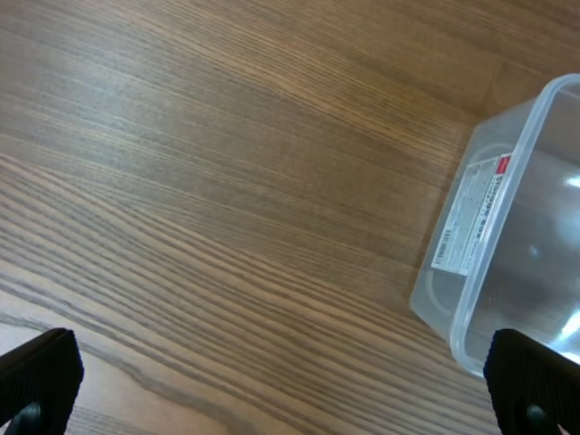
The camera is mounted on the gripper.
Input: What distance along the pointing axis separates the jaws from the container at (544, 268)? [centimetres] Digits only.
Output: 21.7
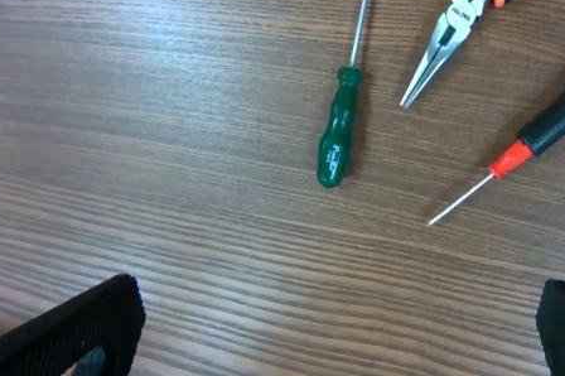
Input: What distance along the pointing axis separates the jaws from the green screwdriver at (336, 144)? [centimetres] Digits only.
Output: 15.1
